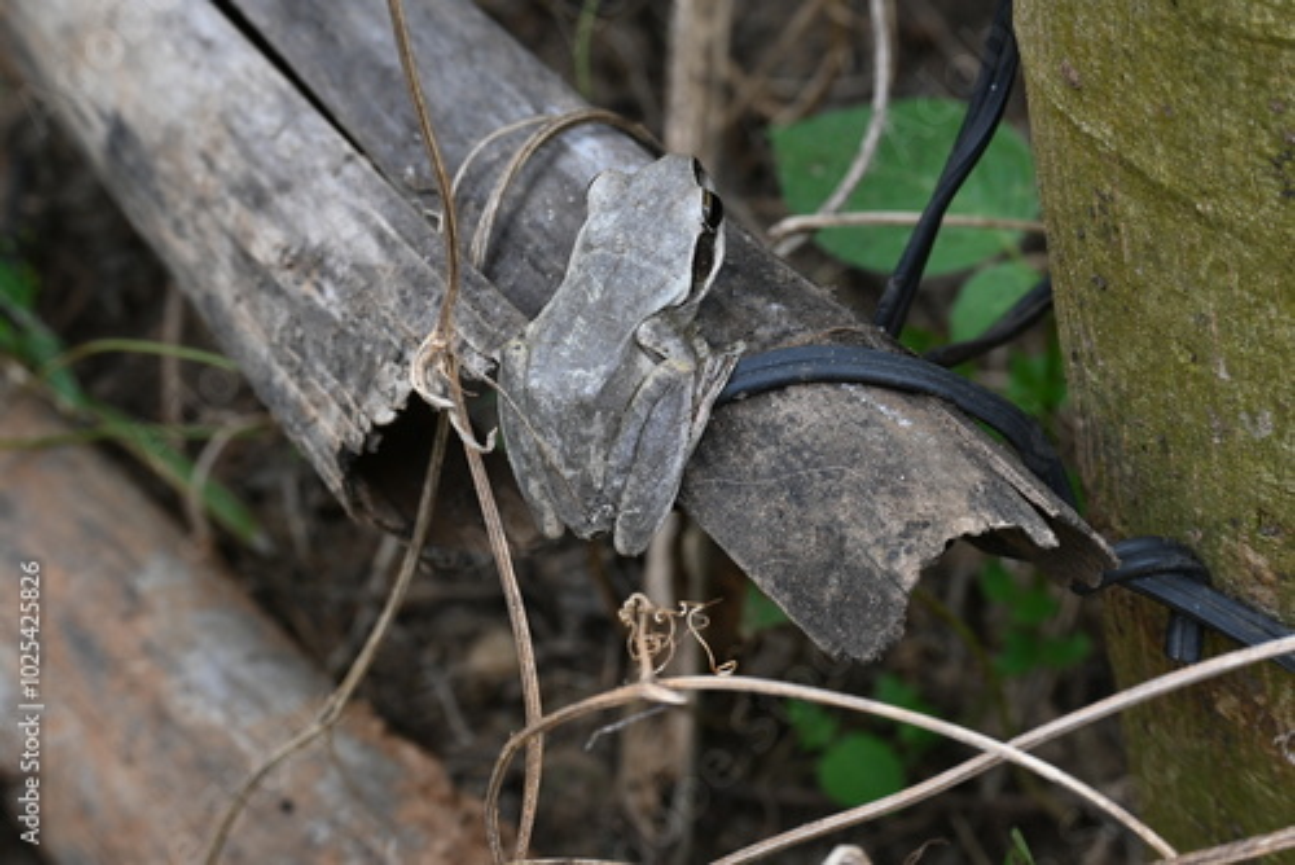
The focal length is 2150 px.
**Question:** Not the length, the width: how wide is the gray tree frog?
**Answer:** 0.031 m

**Question:** Not the length, the width: how wide is the green leaf near (x=905, y=182)?
**Answer:** 0.033 m

**Question:** Looking at this picture, how long is the gray tree frog?
**Answer:** 0.056 m

